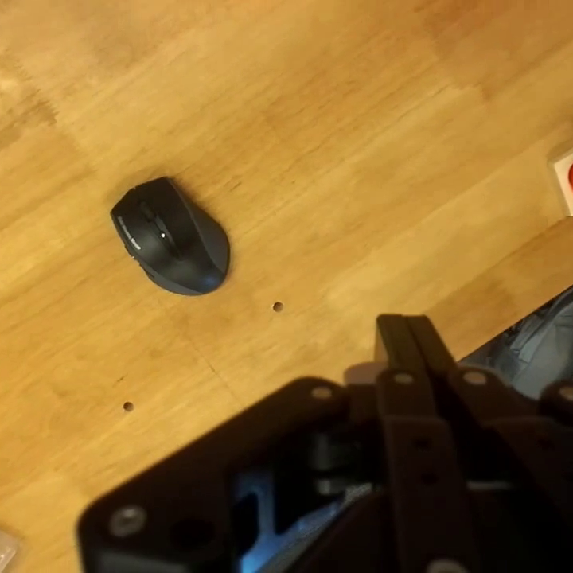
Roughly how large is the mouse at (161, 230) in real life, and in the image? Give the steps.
Physical size ≈ 10.3 cm
Edge pixels: (123, 196), (221, 284)
Size in pixels = √((221 - 123)² + (284 - 196)²) = 132 px
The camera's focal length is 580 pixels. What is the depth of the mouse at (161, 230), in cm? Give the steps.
Distance = focal length × physical size / size in pixels = 580 × 10.3 / 132 = 45.3 cm
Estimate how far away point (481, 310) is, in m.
0.555
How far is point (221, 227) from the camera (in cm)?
48.4
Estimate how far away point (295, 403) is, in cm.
11.6
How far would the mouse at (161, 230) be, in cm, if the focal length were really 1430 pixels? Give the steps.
Distance = focal length × physical size / size in pixels = 1430 × 10.3 / 132 = 111.6 cm
